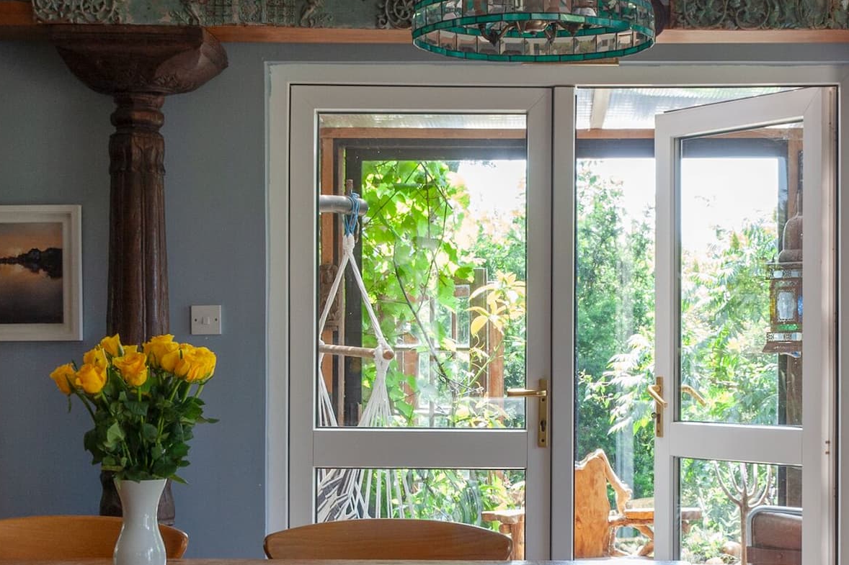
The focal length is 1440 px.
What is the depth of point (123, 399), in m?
2.768
